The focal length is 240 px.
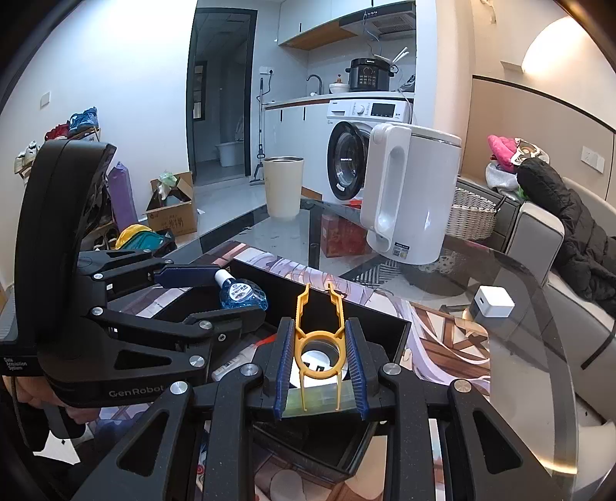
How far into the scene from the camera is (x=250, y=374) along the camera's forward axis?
2.96 inches

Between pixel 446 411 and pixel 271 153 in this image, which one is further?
pixel 271 153

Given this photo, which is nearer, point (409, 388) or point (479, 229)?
point (409, 388)

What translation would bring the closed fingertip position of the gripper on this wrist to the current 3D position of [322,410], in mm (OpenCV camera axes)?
(1, 45, -12)

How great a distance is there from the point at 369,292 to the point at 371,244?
0.132 meters

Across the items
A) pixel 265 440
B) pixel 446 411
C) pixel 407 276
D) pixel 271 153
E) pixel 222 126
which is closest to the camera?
pixel 446 411

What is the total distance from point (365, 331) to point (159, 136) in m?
1.803

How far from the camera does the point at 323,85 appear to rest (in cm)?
190.2

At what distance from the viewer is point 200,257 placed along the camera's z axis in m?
0.357

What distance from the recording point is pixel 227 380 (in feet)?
0.233

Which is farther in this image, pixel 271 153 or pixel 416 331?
pixel 271 153

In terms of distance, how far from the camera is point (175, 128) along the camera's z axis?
122.2 centimetres

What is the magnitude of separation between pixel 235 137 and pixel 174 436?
4238 millimetres

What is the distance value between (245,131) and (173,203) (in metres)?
1.413

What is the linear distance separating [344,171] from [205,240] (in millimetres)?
1156

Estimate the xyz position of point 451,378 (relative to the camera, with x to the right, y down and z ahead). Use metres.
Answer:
(0.133, 0.113, 0.194)

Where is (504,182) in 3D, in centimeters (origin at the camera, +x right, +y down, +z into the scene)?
(88.6, -40.6, 81.6)

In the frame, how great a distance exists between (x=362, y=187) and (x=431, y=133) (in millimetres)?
1000

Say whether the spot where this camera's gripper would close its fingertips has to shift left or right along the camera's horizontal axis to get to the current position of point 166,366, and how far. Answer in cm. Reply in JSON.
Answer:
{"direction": "left", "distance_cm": 6.6}

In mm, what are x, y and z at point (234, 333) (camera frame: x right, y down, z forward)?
(-50, 39, 130)

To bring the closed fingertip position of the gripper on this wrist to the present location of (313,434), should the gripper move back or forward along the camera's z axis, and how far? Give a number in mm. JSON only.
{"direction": "forward", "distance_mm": 21}

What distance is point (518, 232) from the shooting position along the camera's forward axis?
1.851 feet

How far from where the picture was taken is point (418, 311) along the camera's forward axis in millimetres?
275

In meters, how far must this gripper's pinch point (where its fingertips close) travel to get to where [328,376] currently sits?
0.027

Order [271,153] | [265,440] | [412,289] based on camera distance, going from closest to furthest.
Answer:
[265,440]
[412,289]
[271,153]

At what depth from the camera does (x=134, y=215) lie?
1.191m

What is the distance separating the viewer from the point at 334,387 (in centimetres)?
12.5
